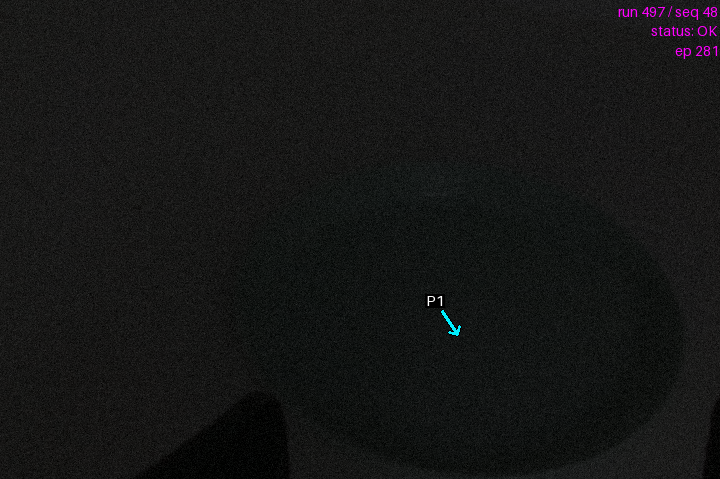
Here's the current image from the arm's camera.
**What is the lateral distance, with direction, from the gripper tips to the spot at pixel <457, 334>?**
left: 0.4 in

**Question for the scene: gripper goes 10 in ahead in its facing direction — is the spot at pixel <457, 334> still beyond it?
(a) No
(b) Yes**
(a) No

